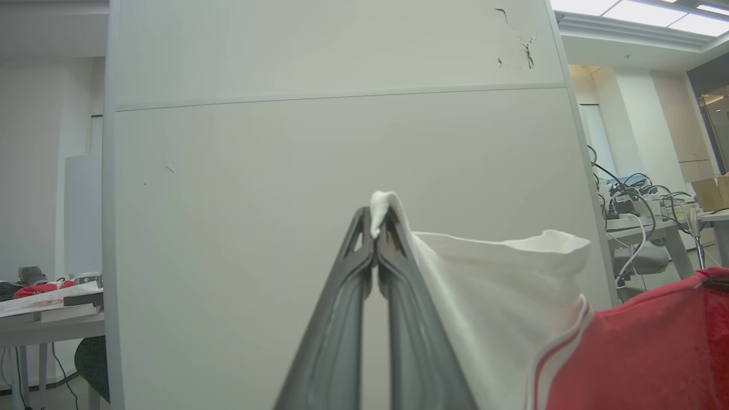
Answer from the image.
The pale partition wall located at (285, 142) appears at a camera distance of 65 centimeters.
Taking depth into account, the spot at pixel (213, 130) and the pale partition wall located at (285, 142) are 16 centimeters apart.
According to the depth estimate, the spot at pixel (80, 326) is 57 centimeters from the camera.
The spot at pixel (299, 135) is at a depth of 65 centimeters.
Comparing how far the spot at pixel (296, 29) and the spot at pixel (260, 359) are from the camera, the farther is the spot at pixel (296, 29).
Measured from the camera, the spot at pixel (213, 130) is 64 centimeters away.
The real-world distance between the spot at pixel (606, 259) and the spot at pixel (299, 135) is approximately 83 centimeters.
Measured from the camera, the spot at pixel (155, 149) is 62 centimeters away.
